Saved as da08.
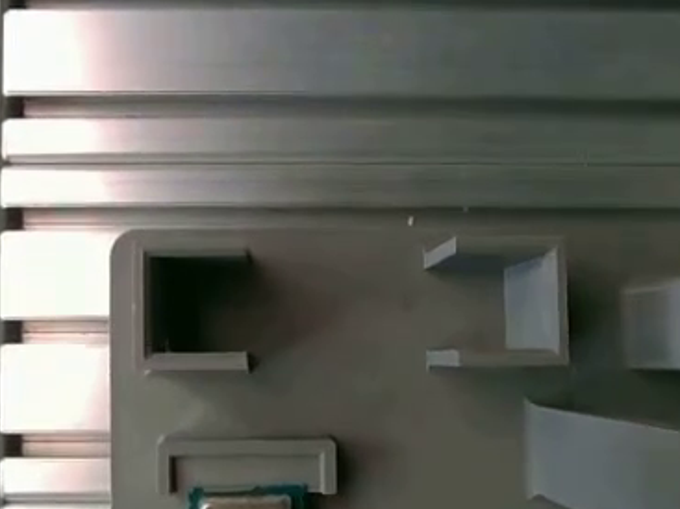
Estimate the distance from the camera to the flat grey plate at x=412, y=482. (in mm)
Roughly 247 millimetres
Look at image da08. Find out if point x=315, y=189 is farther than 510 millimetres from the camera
No
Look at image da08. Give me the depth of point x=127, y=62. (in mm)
Roughly 261 millimetres
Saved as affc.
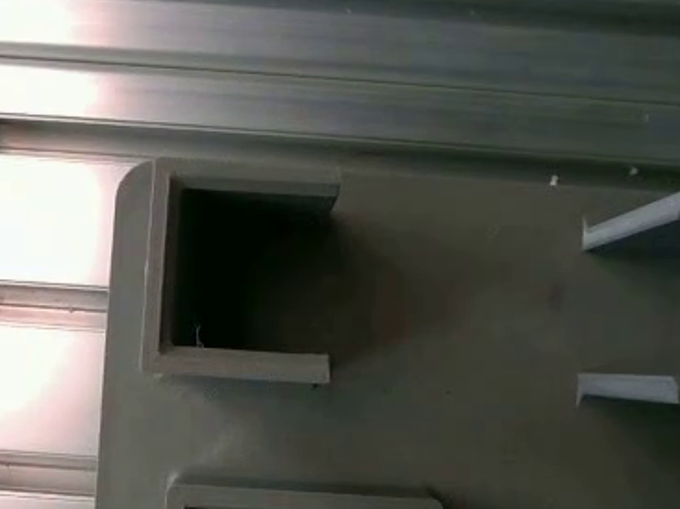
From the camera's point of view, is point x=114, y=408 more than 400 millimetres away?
No
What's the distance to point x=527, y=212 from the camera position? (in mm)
Roughly 175 millimetres
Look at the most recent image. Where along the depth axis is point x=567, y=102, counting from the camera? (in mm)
Roughly 187 millimetres
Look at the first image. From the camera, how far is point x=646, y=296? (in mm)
Roughly 251 millimetres
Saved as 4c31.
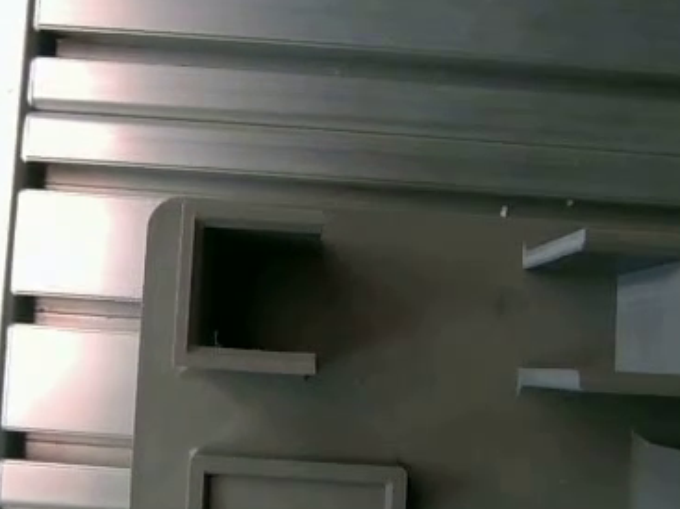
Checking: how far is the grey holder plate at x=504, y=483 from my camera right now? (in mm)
Roughly 207 millimetres
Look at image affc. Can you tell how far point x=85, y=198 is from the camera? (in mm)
Roughly 171 millimetres
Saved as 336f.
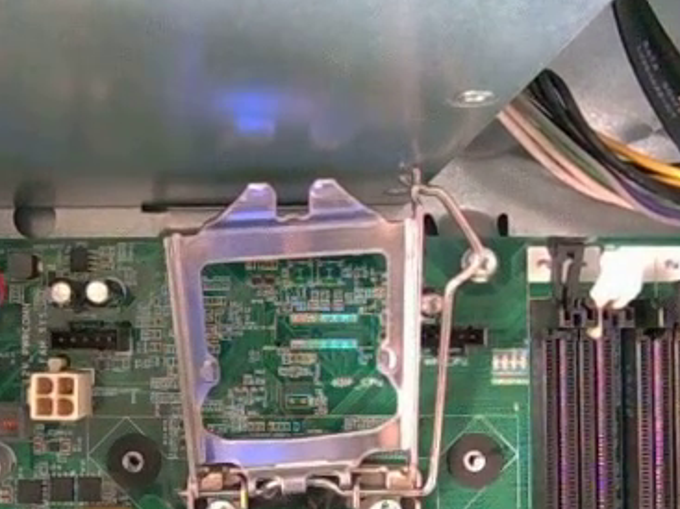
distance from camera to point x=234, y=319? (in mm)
Roughly 162 millimetres
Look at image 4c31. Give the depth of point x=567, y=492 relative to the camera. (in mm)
Roughly 209 millimetres
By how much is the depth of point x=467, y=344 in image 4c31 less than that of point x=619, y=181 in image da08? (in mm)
65 millimetres
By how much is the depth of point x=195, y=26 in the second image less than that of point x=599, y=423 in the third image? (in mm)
33 millimetres
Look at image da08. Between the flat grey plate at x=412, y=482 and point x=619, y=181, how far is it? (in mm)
Roughly 131 millimetres
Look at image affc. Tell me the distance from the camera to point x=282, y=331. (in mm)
Roughly 165 millimetres
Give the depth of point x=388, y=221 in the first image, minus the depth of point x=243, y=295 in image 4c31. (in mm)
59 millimetres
